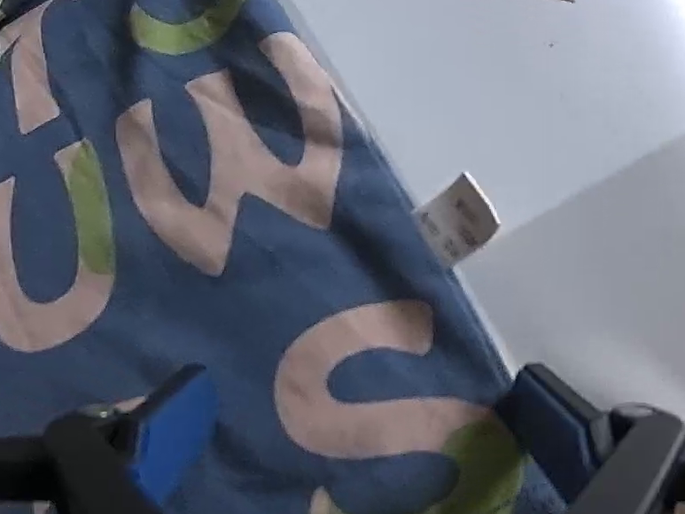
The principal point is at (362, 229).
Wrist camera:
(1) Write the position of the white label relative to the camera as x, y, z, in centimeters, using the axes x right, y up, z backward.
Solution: (2.7, 0.1, -18.4)
